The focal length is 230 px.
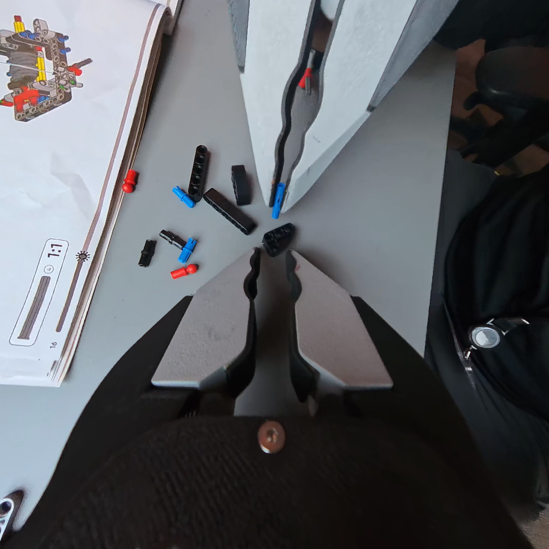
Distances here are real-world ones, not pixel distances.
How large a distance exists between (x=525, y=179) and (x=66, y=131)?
1.580 ft

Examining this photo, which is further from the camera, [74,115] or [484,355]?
[484,355]

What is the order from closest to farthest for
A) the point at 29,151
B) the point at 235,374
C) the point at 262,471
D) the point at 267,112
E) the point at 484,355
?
the point at 262,471, the point at 235,374, the point at 267,112, the point at 29,151, the point at 484,355

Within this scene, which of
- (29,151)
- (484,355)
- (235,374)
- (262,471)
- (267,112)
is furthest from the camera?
(484,355)

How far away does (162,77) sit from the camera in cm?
17.4

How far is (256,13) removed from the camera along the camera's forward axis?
9.4cm

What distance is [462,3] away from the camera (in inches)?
7.66

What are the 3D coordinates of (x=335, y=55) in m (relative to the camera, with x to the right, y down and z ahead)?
(0.025, -0.088, 0.095)

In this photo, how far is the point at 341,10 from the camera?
0.088 meters

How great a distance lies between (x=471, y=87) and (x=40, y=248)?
2019 mm

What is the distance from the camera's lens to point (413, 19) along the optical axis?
0.282ft

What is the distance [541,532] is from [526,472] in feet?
3.763

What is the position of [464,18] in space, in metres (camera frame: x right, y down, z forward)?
(0.168, -0.225, 0.207)

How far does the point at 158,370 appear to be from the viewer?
67mm

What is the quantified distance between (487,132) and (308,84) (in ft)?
4.054

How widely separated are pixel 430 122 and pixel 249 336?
10.64 inches

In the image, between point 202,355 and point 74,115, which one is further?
point 74,115

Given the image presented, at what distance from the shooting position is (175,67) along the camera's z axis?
7.02 inches

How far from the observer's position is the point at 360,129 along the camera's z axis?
0.202m

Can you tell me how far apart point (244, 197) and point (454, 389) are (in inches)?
13.17

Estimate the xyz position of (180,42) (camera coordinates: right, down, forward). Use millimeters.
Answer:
(-74, -182, 185)

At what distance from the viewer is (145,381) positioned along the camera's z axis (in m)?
0.064

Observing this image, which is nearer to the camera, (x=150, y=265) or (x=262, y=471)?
(x=262, y=471)
